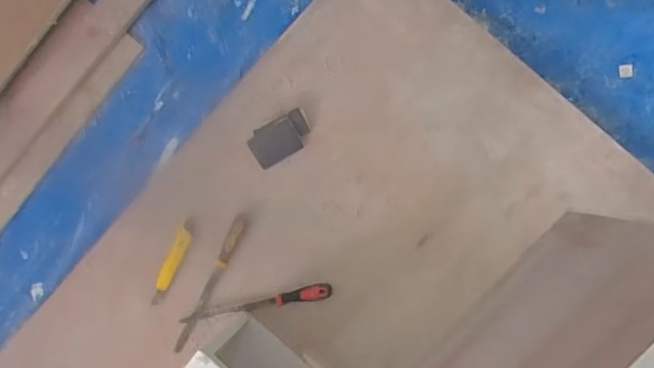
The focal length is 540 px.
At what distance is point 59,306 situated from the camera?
1088 mm

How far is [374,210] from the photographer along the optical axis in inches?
40.90

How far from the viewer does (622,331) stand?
41.4 cm

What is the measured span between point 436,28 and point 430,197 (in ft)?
1.05

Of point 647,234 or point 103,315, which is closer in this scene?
point 647,234

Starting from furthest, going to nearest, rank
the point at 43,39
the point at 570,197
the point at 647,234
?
the point at 43,39 > the point at 570,197 > the point at 647,234

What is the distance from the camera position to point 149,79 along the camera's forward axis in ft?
3.67

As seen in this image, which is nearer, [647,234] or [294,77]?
[647,234]

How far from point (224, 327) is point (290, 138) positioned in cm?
39.0

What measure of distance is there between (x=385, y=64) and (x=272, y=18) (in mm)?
249

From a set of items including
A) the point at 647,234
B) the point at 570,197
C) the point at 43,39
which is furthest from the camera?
the point at 43,39

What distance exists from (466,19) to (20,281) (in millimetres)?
1036

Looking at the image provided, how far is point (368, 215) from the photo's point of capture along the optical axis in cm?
103.5

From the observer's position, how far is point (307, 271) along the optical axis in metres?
1.03

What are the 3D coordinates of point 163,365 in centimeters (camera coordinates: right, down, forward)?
(-32.0, 35.4, 105.3)

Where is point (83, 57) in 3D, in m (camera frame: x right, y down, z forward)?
(-0.504, -0.262, 1.113)

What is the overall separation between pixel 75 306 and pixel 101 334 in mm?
79

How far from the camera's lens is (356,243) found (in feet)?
3.38

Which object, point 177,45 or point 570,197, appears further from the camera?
point 177,45

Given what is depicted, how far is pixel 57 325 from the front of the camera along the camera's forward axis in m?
1.08

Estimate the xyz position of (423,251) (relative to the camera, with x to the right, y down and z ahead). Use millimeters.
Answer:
(184, 128, 1031)

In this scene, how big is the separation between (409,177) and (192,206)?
1.408 ft

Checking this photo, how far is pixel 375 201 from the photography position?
1.04 metres
